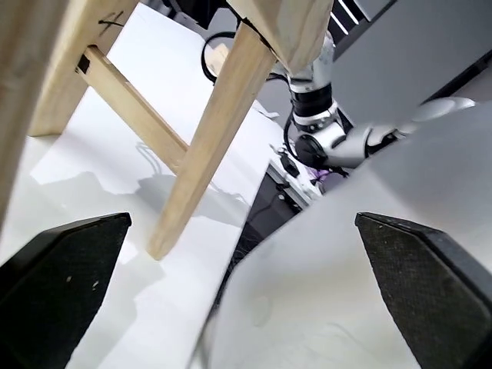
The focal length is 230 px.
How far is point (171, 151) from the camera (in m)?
0.209
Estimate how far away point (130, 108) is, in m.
0.209
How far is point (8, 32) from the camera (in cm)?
7.5
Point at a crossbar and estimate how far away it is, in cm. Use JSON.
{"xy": [134, 112], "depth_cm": 20.9}
